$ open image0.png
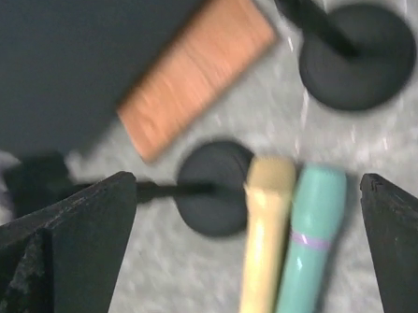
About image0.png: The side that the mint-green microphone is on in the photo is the right.
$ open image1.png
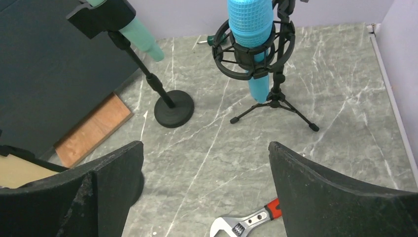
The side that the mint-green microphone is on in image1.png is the left.
